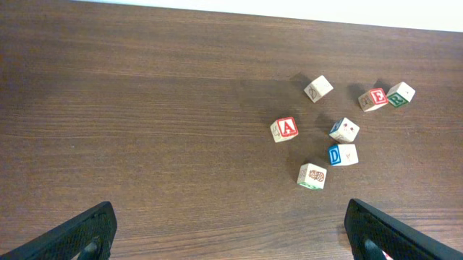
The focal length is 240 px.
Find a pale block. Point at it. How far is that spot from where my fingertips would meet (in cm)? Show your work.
Where the fingertips would meet: at (229, 213), depth ≈ 9.5 cm
Pale block: at (312, 173), depth ≈ 35.4 cm
Ahead = object depth - fingertip depth = 35.4 - 9.5 = 25.9 cm
Right of the fingertips ≈ 12.3 cm
Down from the fingertips ≈ 3.1 cm
Straight-line distance = sqrt(ahead^2 + right^2 + down^2) = sqrt(25.9^2 + 12.3^2 + 3.1^2) = 28.8 cm
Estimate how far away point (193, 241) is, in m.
0.325
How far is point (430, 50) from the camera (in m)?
0.527
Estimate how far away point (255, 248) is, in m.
0.335
